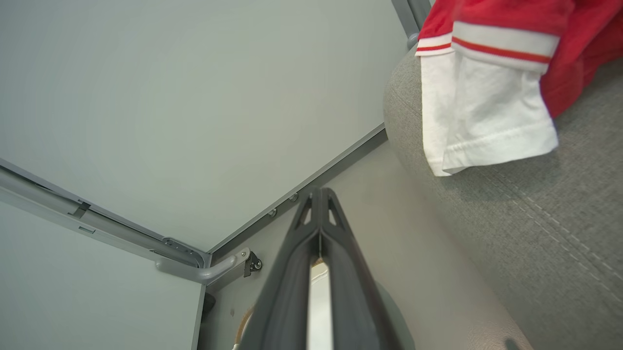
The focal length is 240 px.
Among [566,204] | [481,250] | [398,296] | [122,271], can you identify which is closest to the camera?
[566,204]

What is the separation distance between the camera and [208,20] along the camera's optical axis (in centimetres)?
47.1

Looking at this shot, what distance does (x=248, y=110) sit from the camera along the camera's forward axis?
0.60 meters

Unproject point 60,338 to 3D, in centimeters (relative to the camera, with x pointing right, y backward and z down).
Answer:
(-50.7, -43.9, 33.1)

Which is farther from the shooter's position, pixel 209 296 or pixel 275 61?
pixel 209 296

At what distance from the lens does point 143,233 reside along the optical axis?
30.31 inches

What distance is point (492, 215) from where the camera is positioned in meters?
0.18

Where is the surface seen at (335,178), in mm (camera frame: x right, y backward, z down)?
(80, -799, 14)

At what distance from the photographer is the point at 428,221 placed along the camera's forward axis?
0.52m

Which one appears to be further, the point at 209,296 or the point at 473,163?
the point at 209,296

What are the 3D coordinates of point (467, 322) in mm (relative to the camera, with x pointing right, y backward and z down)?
(257, -382, 246)

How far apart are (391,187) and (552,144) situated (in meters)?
0.51

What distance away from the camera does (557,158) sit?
0.15 metres

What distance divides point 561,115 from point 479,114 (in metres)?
0.06

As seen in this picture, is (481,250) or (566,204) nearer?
(566,204)

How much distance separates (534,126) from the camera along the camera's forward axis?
0.13 metres

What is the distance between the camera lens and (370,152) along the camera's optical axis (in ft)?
2.50

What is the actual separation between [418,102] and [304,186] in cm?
59.5

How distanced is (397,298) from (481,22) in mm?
484

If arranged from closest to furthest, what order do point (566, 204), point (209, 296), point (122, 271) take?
1. point (566, 204)
2. point (122, 271)
3. point (209, 296)

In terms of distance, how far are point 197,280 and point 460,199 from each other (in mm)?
807

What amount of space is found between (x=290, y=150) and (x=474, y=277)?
51.0cm

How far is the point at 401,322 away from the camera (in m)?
0.44
